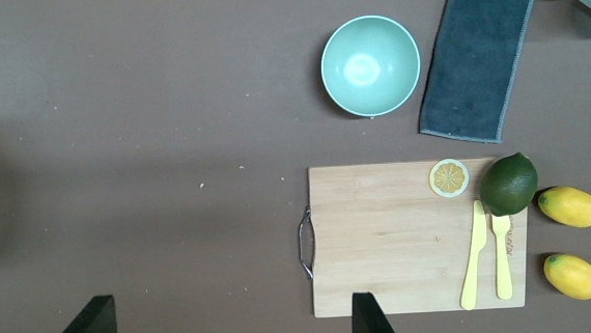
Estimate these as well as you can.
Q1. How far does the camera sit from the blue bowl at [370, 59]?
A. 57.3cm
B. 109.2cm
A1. A

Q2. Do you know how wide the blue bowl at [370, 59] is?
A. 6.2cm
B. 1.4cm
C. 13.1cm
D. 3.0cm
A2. C

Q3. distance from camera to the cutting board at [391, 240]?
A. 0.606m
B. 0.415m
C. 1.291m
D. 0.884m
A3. A

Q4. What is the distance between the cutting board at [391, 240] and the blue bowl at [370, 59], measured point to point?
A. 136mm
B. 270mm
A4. B

